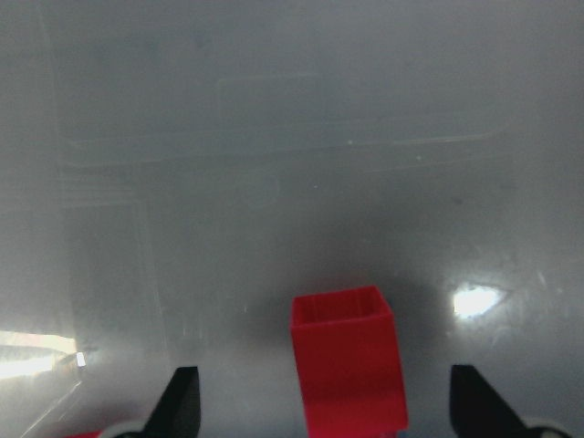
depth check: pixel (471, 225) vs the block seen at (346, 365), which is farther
Pixel (471, 225)
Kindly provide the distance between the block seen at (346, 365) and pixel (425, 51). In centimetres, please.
11.2 centimetres
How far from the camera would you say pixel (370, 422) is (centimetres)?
12.5 centimetres
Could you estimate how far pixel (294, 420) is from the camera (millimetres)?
167 millimetres
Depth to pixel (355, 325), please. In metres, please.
0.123 metres
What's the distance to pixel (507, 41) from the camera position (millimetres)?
151 millimetres
